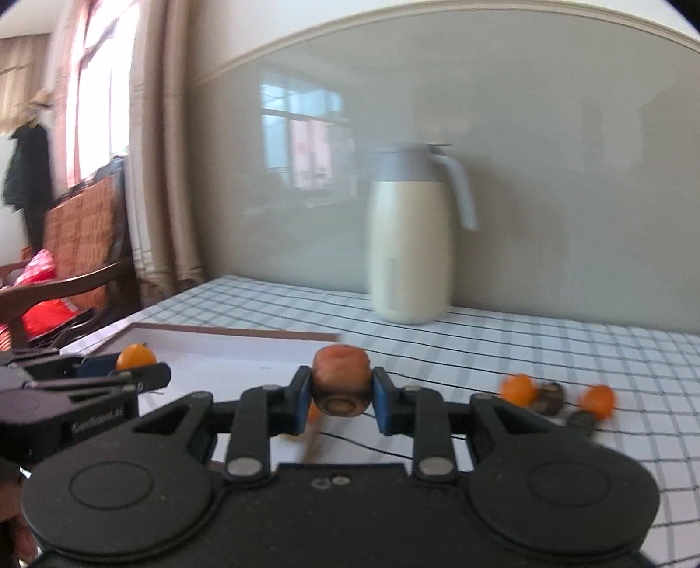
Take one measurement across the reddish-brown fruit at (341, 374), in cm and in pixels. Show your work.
Actual size ~ 3.1 cm
Edge pixels: (341, 344), (341, 416)
Size in the image = 416 - 344 = 72 px
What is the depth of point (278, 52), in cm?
56.8
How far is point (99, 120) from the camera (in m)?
1.228
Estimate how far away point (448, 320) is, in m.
0.503
